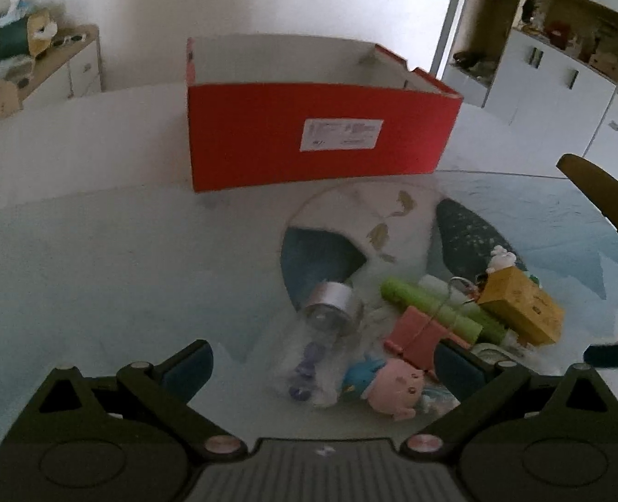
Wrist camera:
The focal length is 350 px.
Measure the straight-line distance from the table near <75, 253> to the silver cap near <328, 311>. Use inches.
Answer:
8.4 inches
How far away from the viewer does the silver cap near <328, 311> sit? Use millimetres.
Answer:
201 millimetres
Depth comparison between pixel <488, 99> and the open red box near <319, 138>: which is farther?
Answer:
pixel <488, 99>
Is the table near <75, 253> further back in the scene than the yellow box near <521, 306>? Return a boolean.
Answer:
true
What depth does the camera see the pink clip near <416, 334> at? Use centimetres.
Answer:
20.8 centimetres
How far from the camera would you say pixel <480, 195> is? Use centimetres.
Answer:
37.4 centimetres
